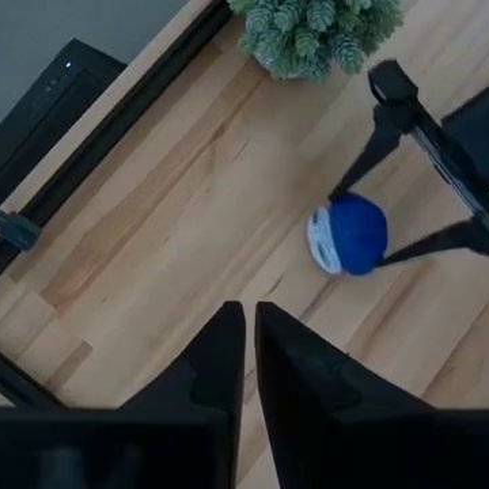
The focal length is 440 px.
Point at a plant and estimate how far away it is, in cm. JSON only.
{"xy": [303, 33], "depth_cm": 33.4}
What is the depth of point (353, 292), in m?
0.44
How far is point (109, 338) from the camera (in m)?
0.41
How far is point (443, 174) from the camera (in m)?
0.32
